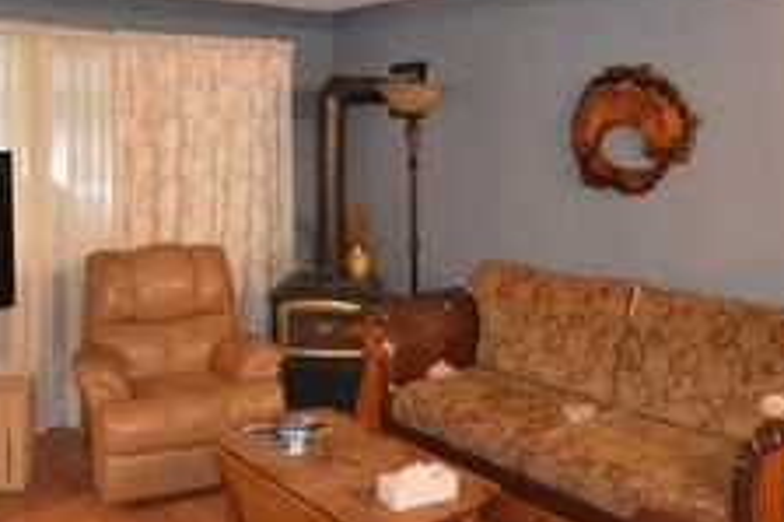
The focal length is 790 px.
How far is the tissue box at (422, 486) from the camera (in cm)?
256.8
